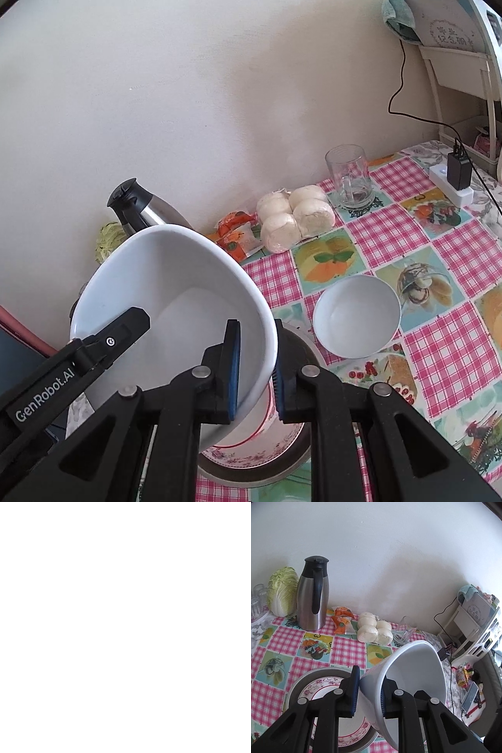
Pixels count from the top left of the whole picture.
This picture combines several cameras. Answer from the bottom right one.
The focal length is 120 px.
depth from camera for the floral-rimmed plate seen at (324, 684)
The camera is 26.0 centimeters from the floral-rimmed plate seen at (324, 684).
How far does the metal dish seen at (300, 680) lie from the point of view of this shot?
Its depth is about 22.8 centimeters.
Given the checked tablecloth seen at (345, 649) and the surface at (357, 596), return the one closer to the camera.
The checked tablecloth seen at (345, 649) is in front.
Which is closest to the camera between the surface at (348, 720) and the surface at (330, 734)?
It looks like the surface at (330, 734) is nearer.
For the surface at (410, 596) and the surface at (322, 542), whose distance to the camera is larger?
The surface at (410, 596) is further away.
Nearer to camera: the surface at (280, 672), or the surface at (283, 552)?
Going with the surface at (280, 672).
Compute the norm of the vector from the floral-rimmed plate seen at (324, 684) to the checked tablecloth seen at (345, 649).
Approximately 17.5 centimeters.
